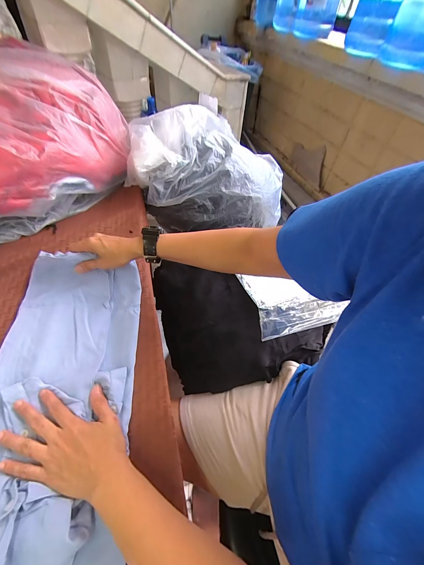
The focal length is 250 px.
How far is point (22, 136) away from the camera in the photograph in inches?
18.71

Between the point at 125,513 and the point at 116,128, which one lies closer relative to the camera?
the point at 125,513

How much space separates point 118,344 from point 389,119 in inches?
68.57

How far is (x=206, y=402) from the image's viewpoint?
0.49 m

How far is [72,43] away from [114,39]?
0.389 ft

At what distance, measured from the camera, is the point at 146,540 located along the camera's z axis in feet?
0.77

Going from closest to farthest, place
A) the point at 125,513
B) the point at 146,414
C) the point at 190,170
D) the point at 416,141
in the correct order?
the point at 125,513
the point at 146,414
the point at 190,170
the point at 416,141

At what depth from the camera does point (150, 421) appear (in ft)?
1.26

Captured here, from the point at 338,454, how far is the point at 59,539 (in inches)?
12.19

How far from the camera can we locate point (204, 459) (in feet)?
1.44

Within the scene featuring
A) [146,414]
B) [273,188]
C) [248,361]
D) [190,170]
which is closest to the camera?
[146,414]

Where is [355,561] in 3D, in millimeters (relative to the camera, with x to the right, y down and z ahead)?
(122, 239, 212)

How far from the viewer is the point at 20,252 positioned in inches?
21.33

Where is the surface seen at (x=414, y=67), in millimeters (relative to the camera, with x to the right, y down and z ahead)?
(902, -960, 1104)

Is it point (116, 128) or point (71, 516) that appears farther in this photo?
point (116, 128)

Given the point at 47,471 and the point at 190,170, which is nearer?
the point at 47,471

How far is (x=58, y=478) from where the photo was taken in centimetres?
30.3

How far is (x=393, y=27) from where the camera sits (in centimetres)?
113.4

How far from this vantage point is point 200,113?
78.9 centimetres

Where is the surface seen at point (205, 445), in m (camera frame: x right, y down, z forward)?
(-0.012, 0.292, 0.443)

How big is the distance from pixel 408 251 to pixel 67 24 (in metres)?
0.95

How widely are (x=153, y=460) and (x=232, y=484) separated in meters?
0.17

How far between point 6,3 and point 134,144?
1.63 metres
